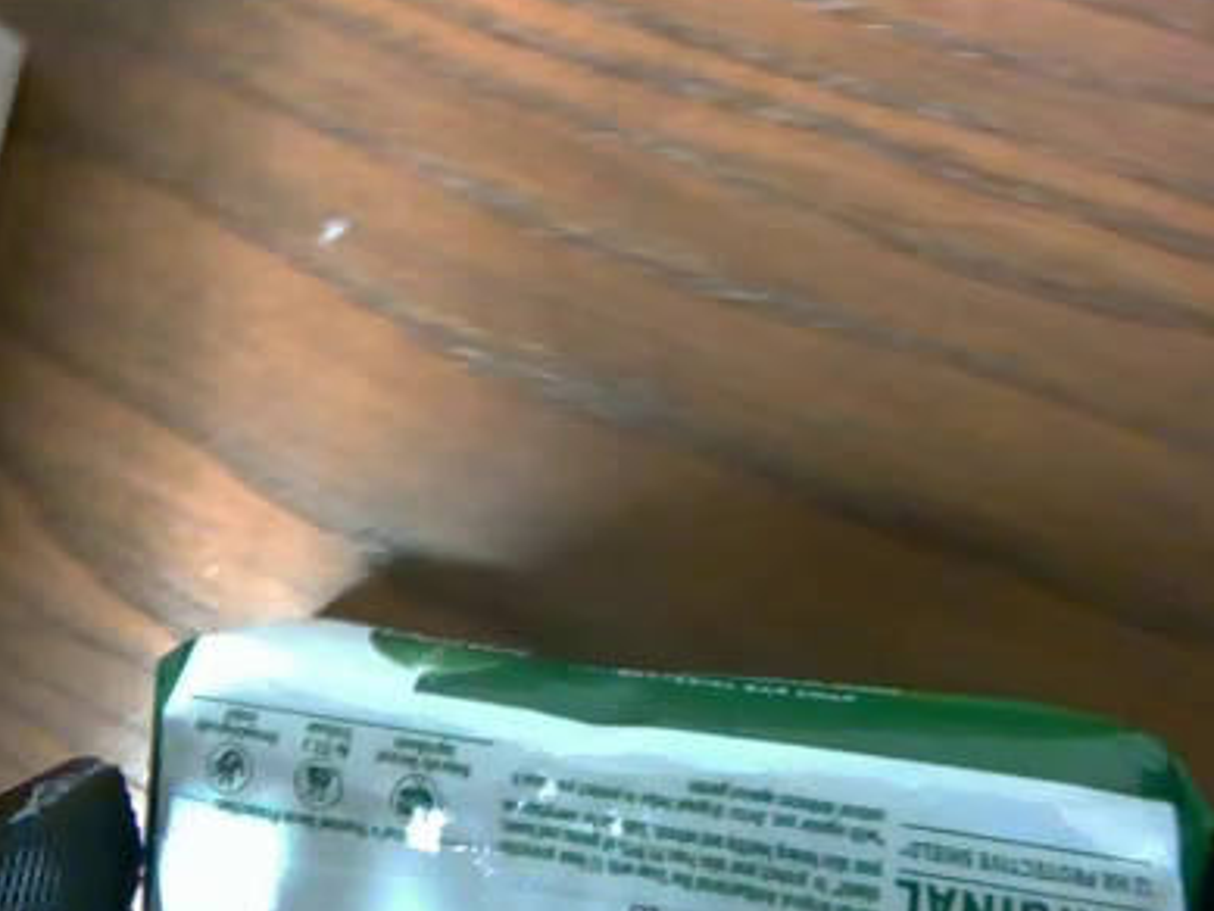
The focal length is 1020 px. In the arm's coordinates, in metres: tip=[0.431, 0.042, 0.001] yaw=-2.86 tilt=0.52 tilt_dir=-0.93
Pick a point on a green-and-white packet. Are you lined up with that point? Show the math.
Green-and-white packet: pixel (510, 850)
Going straight down, the gripper lands at: (606, 857)
Gap right in the picture ~ -0.005 m
Gap up in the picture ~ 0.006 m
Picture right, in the arm's axes = (cos(yaw), sin(yaw)) = (cos(-2.86), sin(-2.86)) = (-0.961, -0.278)
Picture up, in the arm's axes = (-sin(yaw), cos(yaw)) = (0.278, -0.961)
Move = gap right * picture right + gap up * picture up = -0.005 * (-0.961, -0.278) + 0.006 * (0.278, -0.961) = (0.006, -0.004) m
Target = tip + move = (0.431, 0.042) + (0.006, -0.004) = (0.437, 0.038) m
Length of the move = sqrt(0.006**2 + (-0.004)**2) = 0.007 m
Lined up (within 0.02 m)? 0.007 < 0.02, so yes
